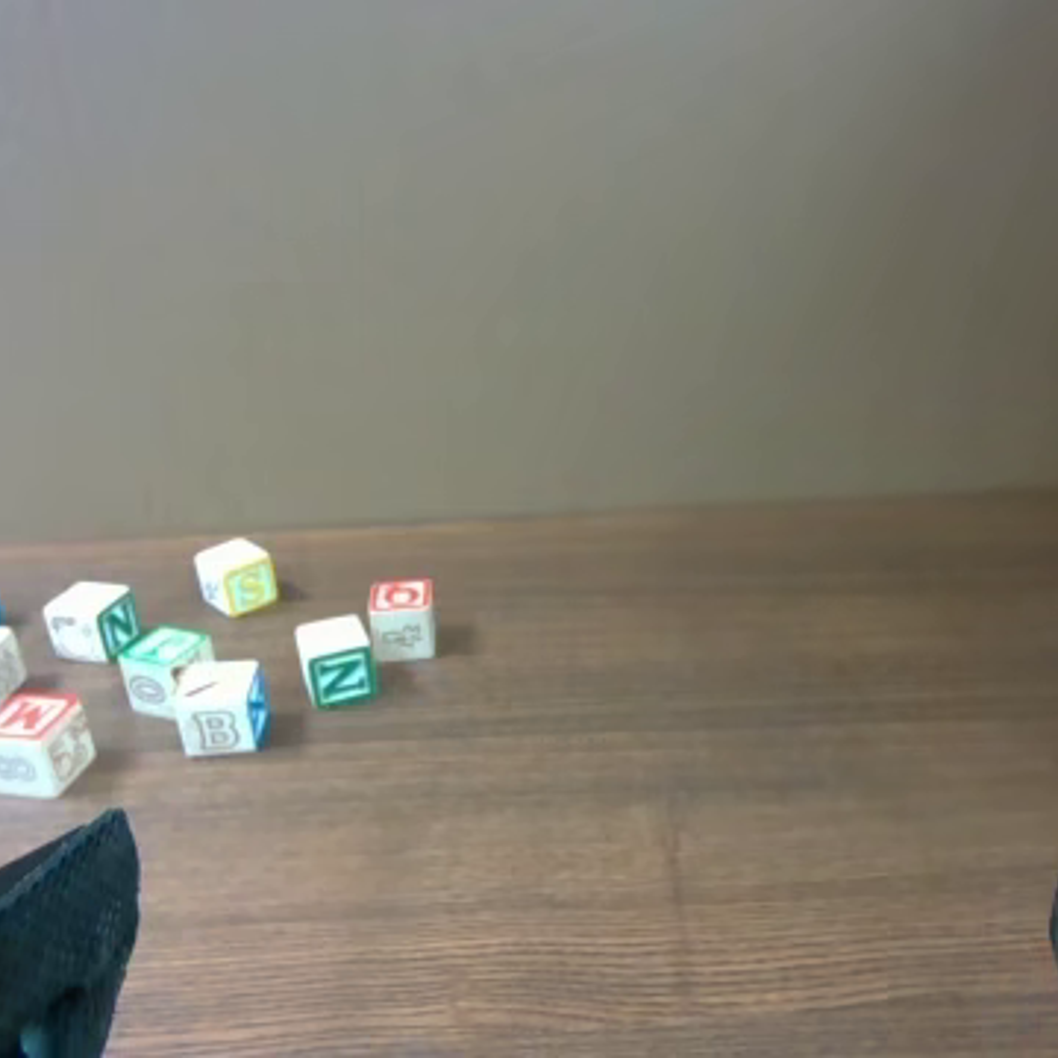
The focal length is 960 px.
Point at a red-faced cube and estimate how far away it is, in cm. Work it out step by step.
Location: (33, 745)
Opposite edges: (33, 695), (33, 794)
Span in the image = 794 - 695 = 99 px
Physical span ≈ 4.1 cm
Distance = focal length · physical span / span in the image = 960 · 4.1 / 99 = 39.8 cm
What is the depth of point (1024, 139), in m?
0.563
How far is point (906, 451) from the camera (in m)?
0.643
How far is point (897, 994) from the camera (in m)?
0.298
